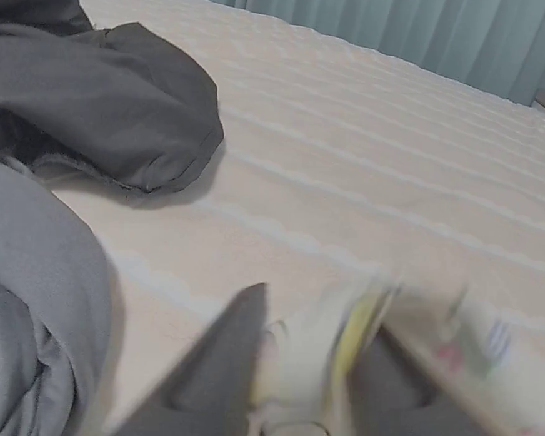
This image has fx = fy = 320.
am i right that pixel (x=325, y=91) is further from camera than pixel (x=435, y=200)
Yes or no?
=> yes
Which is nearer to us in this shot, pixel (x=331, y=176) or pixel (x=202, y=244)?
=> pixel (x=202, y=244)
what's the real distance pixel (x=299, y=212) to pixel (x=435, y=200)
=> 15 centimetres
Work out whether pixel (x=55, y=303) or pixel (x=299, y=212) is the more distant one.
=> pixel (x=299, y=212)
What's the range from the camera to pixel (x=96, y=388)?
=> 13 centimetres
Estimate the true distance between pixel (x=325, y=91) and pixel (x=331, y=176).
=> 24 centimetres
